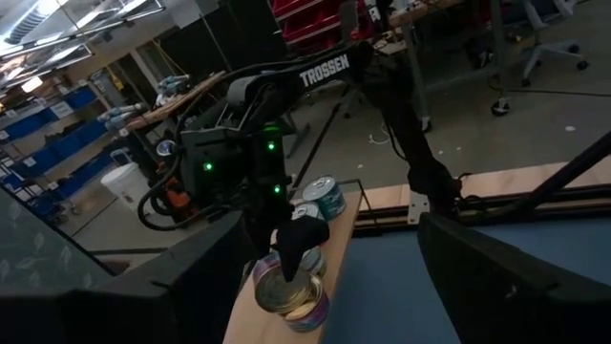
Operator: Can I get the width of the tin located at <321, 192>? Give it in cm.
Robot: 5.9
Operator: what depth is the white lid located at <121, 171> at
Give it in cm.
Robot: 335.7
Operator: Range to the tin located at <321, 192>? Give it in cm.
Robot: 65.7
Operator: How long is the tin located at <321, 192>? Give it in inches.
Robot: 3.7
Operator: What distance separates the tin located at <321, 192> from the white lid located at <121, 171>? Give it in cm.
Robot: 339.9
